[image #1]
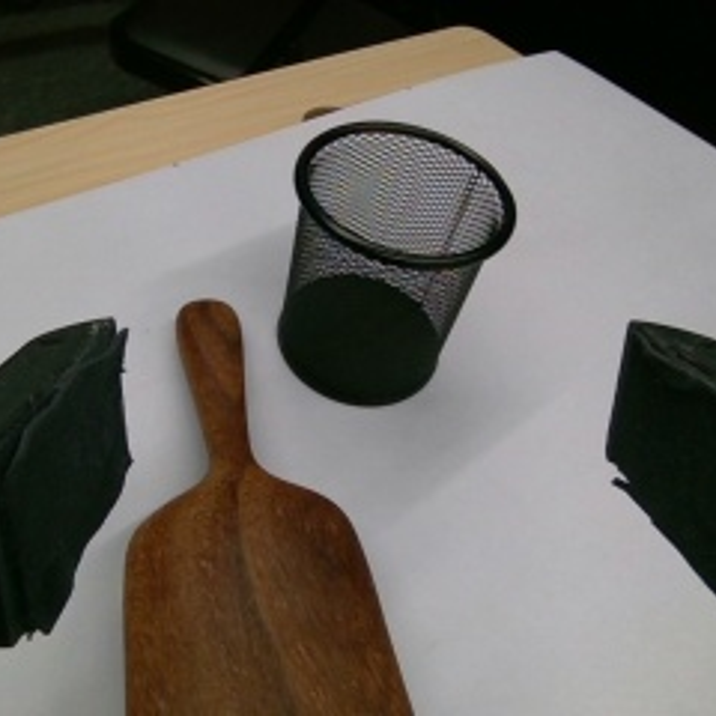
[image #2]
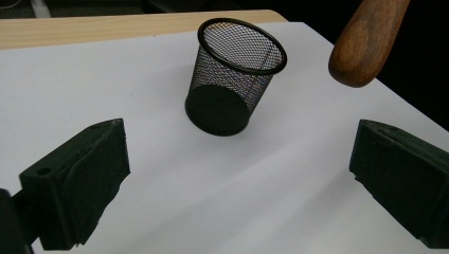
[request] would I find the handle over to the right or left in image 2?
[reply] Right.
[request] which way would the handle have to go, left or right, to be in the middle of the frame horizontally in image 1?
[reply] Right.
